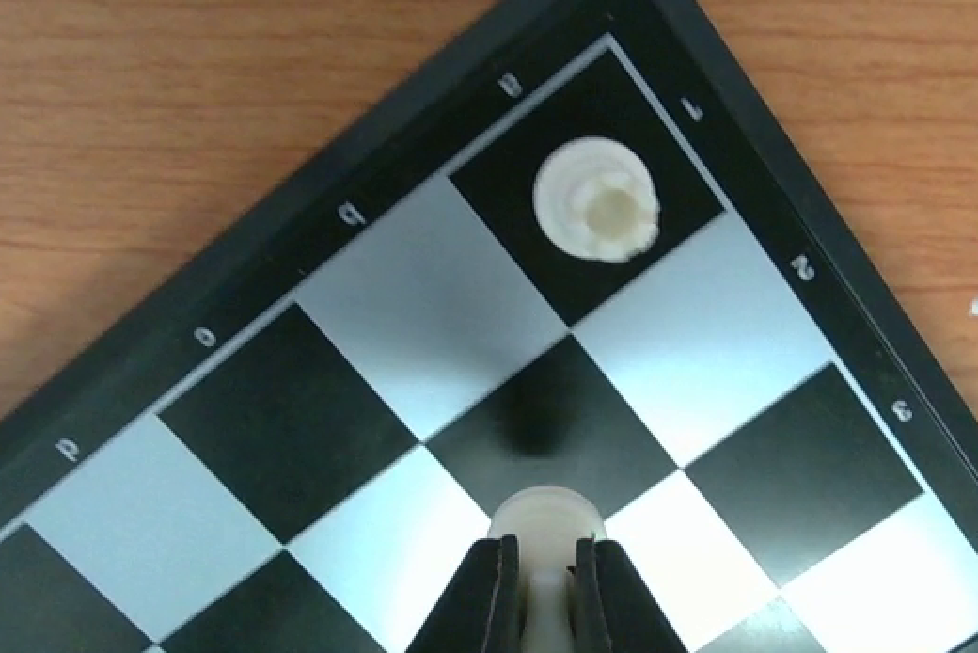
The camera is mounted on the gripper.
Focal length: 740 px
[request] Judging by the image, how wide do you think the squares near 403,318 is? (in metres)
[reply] 0.031 metres.
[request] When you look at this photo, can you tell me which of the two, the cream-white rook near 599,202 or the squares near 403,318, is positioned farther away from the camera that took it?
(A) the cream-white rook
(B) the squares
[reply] (B)
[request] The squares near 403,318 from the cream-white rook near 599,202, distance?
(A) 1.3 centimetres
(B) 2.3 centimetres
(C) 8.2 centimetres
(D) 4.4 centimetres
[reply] (D)
